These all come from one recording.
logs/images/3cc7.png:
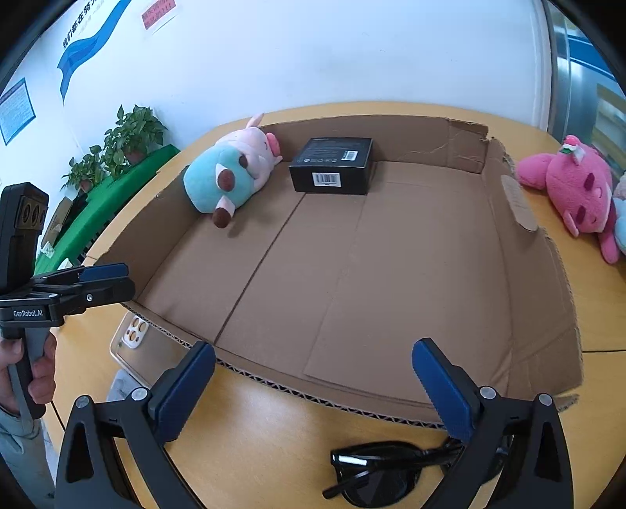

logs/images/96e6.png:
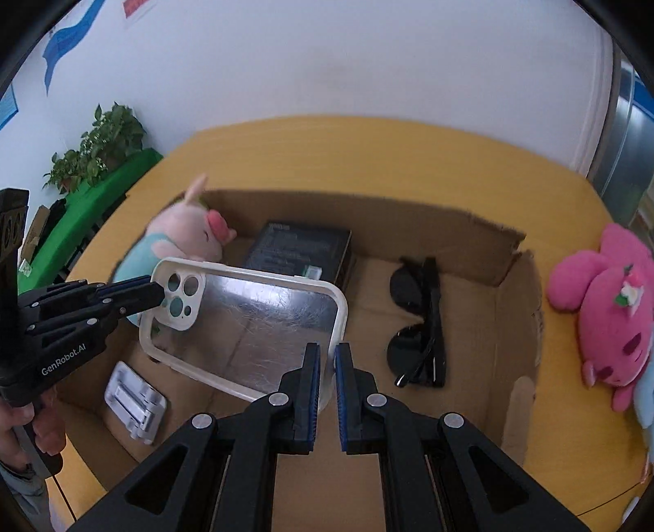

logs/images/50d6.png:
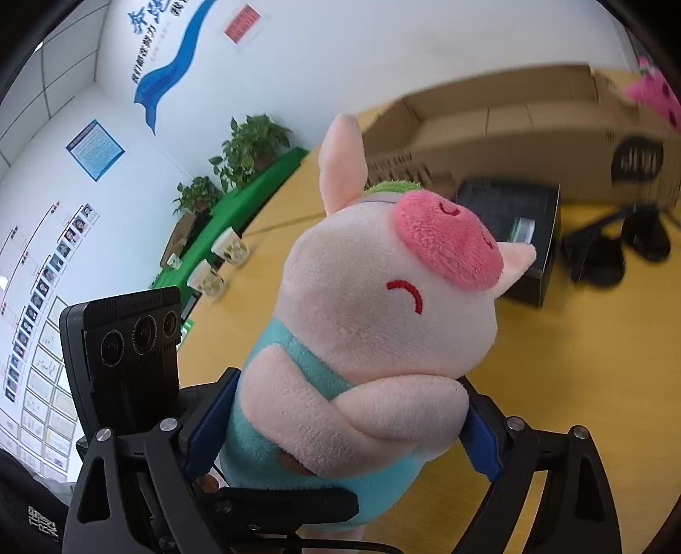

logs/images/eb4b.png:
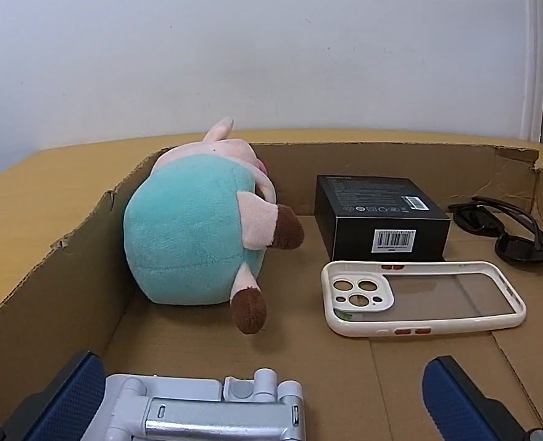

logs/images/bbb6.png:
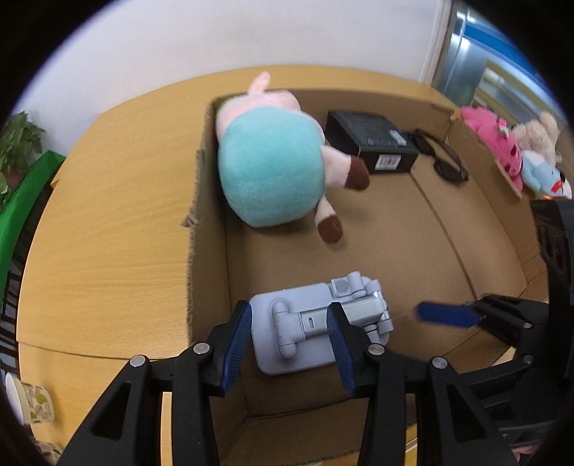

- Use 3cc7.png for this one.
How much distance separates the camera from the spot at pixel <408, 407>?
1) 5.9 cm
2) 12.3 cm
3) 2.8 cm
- 2
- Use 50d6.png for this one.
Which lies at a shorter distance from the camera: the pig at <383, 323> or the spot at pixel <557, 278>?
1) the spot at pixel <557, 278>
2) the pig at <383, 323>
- 2
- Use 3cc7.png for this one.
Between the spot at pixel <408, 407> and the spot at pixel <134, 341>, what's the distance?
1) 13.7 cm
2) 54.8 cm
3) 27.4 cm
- 3
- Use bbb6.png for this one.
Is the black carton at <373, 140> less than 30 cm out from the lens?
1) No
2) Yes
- 2
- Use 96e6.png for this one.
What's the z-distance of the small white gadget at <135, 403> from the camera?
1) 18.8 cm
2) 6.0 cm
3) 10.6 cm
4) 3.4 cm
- 1
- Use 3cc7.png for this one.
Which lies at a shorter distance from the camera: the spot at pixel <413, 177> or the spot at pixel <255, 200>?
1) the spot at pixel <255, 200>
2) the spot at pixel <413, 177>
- 2
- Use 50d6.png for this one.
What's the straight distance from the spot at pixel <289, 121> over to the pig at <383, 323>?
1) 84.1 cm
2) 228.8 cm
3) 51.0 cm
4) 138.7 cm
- 4
